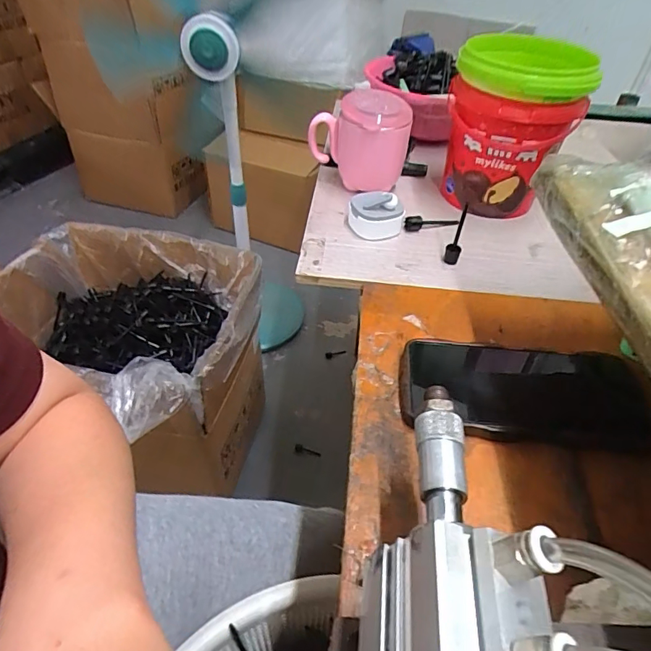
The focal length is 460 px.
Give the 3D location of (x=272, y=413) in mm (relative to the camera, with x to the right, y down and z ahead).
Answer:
(-137, 226, 1189)

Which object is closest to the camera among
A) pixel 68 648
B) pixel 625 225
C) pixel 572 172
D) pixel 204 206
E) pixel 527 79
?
pixel 68 648

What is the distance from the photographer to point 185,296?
926 mm

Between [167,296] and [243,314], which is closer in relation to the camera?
[243,314]

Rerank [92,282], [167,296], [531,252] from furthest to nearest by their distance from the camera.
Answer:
[92,282] > [167,296] > [531,252]

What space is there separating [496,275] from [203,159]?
1.446 m

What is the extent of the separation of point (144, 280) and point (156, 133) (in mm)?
879

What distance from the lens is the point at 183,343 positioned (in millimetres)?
871

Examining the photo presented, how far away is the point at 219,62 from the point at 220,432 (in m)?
0.682

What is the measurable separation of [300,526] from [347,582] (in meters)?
0.233

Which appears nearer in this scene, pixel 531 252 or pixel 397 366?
pixel 397 366

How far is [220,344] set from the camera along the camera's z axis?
2.369ft

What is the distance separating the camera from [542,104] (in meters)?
0.426

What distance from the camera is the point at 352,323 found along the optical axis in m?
1.405

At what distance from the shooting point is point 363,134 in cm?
49.8

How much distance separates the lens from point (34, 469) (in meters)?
0.234

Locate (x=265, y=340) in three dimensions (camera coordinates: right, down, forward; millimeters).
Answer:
(-172, 43, 1324)

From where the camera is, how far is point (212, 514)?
0.444 metres

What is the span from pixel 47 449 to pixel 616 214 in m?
0.327

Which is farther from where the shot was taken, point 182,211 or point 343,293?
point 182,211

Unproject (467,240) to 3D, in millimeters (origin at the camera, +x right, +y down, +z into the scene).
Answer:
(146, -88, 477)

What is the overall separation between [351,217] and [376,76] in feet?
0.955

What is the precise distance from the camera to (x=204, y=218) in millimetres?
1808
